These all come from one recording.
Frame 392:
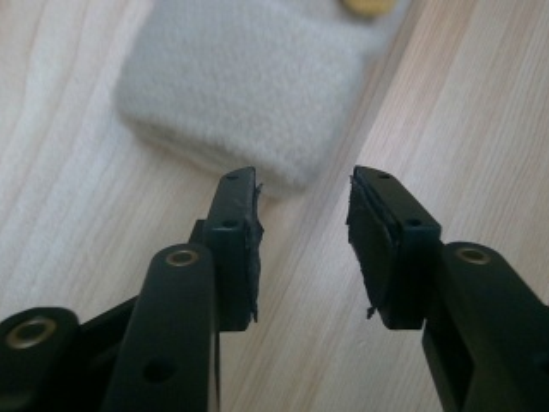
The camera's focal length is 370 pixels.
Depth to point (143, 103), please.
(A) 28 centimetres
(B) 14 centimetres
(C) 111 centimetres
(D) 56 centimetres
(B) 14 centimetres
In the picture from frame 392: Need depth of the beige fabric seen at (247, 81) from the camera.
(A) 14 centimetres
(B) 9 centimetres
(A) 14 centimetres
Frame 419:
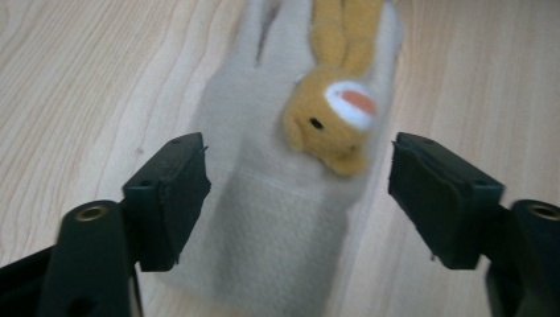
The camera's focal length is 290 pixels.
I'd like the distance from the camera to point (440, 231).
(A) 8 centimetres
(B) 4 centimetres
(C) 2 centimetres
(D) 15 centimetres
(A) 8 centimetres
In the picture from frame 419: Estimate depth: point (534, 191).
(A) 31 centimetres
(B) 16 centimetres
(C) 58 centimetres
(B) 16 centimetres
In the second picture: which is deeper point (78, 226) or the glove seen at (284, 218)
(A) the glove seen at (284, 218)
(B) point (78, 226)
(A) the glove seen at (284, 218)
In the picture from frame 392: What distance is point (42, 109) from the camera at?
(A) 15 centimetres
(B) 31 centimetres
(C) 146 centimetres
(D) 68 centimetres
(A) 15 centimetres
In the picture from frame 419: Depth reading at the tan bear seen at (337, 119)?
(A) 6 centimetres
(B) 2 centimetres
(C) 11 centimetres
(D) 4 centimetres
(C) 11 centimetres
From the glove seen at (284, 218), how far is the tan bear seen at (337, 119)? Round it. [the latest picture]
5 centimetres
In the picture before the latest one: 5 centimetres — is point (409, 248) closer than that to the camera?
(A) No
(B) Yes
(A) No
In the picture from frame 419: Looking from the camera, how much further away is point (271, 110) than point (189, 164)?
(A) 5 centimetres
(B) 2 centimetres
(A) 5 centimetres
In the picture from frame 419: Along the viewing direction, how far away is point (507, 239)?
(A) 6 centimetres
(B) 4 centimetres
(A) 6 centimetres
